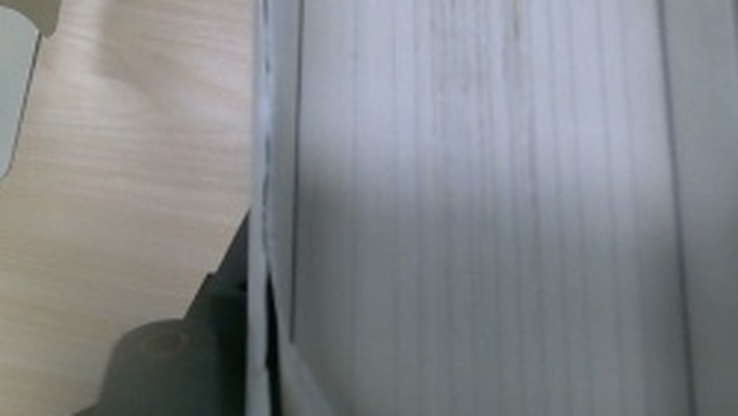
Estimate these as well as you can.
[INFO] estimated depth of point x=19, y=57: 29.9 centimetres
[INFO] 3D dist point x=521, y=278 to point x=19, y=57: 30.4 centimetres
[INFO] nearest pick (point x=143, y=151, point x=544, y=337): point x=544, y=337
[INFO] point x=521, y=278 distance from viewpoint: 6.7 centimetres
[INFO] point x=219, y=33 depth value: 29.8 centimetres
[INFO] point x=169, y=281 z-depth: 28.9 centimetres
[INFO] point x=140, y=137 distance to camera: 29.5 centimetres
